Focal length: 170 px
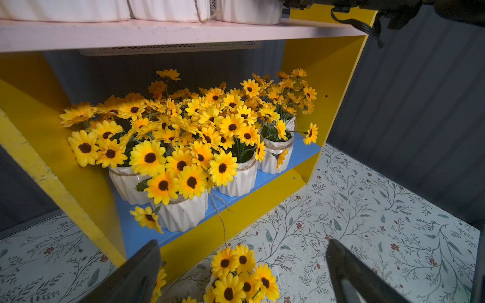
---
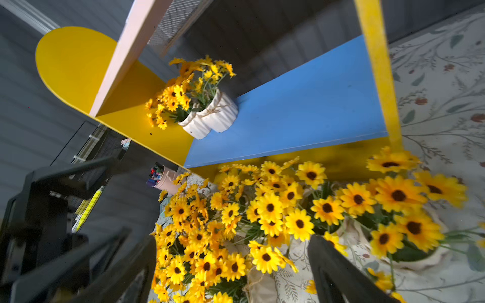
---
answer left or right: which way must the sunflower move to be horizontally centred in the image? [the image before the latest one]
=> right
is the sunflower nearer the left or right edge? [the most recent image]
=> right
